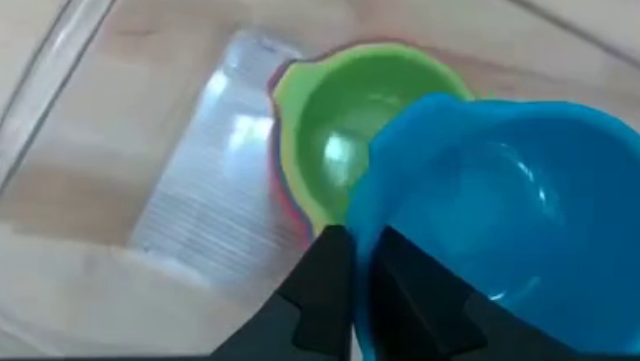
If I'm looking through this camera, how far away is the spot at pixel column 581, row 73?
approx. 10.8 inches
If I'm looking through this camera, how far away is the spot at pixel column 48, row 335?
approx. 9.5 inches
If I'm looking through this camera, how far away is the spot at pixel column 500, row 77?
approx. 10.6 inches
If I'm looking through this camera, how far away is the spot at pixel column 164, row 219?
approx. 9.8 inches
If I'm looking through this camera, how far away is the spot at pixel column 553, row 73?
approx. 10.7 inches
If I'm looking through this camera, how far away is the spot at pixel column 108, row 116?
approx. 9.9 inches
